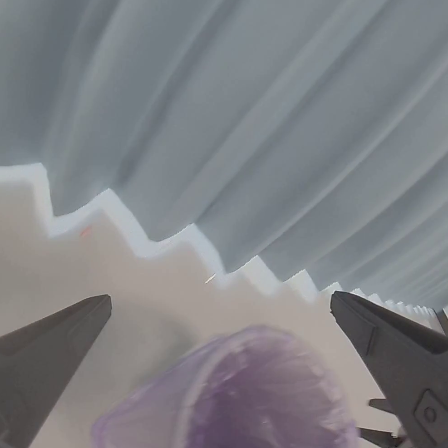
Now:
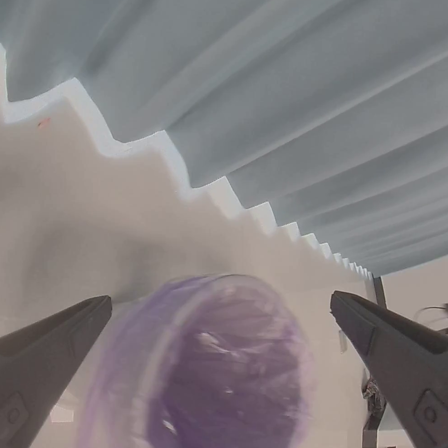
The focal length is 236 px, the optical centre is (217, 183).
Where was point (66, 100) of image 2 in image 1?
[102, 212]
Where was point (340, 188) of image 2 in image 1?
[370, 239]
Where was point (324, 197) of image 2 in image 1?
[357, 251]
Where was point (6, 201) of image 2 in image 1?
[60, 304]
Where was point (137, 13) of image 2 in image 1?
[153, 129]
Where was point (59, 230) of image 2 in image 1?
[111, 327]
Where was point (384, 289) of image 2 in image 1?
out of view
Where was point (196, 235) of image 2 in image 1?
[239, 316]
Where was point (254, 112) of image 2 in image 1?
[270, 193]
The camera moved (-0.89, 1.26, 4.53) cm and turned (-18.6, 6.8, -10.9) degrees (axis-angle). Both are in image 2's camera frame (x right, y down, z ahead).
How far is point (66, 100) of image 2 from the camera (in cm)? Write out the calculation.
Match in image 1: (102, 212)
Lens distortion: too large to triangulate
Estimated depth ≈ 39.5 cm
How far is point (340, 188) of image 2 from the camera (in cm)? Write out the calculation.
Match in image 1: (370, 239)
Lens distortion: too large to triangulate
Estimated depth ≈ 64.3 cm
